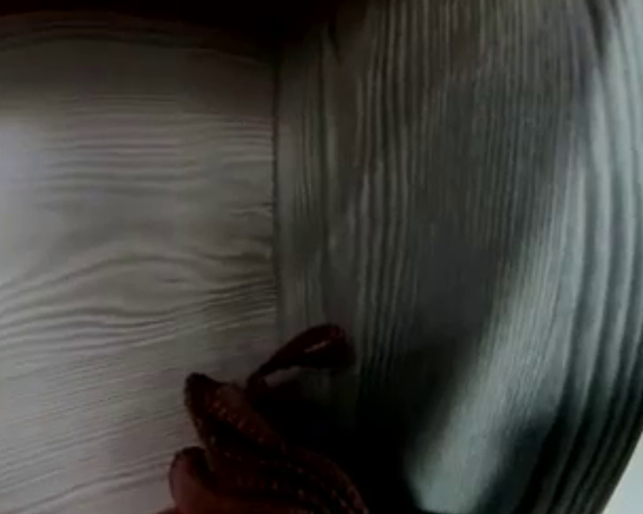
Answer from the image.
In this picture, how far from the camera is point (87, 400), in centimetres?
10.1 centimetres
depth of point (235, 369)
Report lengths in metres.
0.139 metres
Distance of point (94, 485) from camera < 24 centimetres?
yes
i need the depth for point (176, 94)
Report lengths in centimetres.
12.2 centimetres
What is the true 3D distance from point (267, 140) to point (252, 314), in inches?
3.1 inches
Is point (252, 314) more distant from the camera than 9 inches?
no
